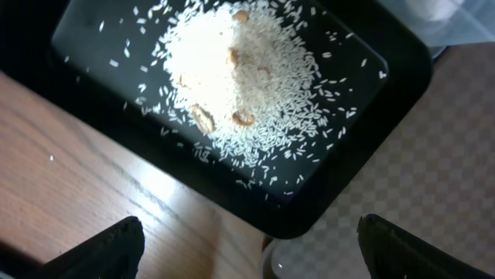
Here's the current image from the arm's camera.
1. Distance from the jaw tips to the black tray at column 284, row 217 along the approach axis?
10.9 cm from the fingertips.
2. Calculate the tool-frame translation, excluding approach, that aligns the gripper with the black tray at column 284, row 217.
You'd move 3.3 cm to the right and 9.6 cm down.
